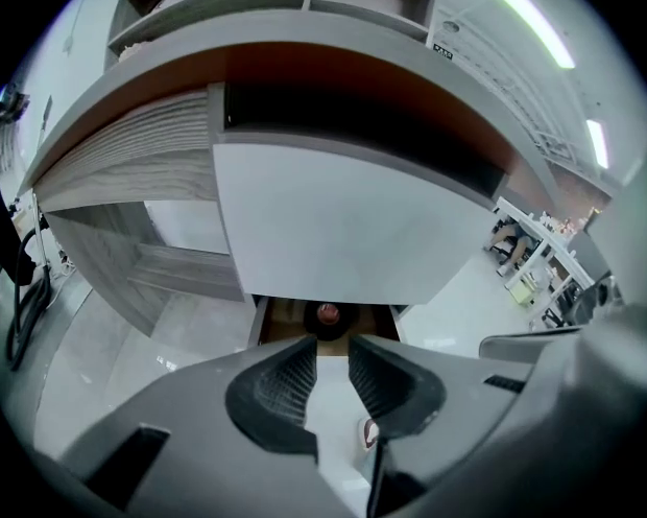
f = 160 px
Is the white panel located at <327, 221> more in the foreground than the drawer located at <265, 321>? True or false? True.
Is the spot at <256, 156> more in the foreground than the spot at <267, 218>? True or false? True.
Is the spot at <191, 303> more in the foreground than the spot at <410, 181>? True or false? False.
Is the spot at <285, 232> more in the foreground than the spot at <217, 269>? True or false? True.
